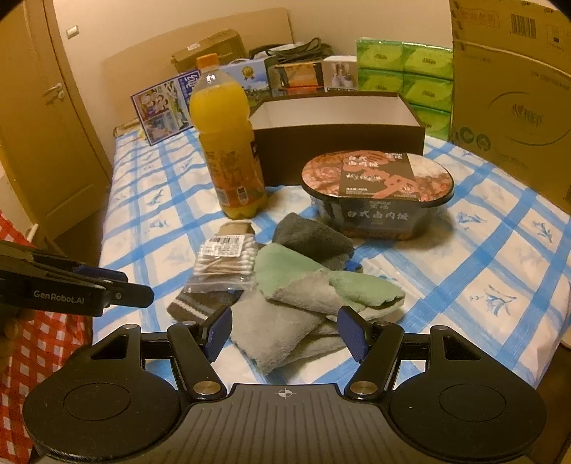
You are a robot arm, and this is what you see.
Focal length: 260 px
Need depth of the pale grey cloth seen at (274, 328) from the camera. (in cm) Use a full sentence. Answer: From the lens, the pale grey cloth seen at (274, 328) is about 24.0 cm away.
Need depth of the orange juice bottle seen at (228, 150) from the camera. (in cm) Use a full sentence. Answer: From the lens, the orange juice bottle seen at (228, 150) is about 36.9 cm away.
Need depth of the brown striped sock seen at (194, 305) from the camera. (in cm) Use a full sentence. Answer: From the lens, the brown striped sock seen at (194, 305) is about 31.3 cm away.
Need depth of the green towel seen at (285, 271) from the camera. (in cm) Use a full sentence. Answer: From the lens, the green towel seen at (285, 271) is about 27.8 cm away.
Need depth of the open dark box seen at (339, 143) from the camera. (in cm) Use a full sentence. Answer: From the lens, the open dark box seen at (339, 143) is about 41.5 cm away.
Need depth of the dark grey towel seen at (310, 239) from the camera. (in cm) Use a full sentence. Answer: From the lens, the dark grey towel seen at (310, 239) is about 30.8 cm away.
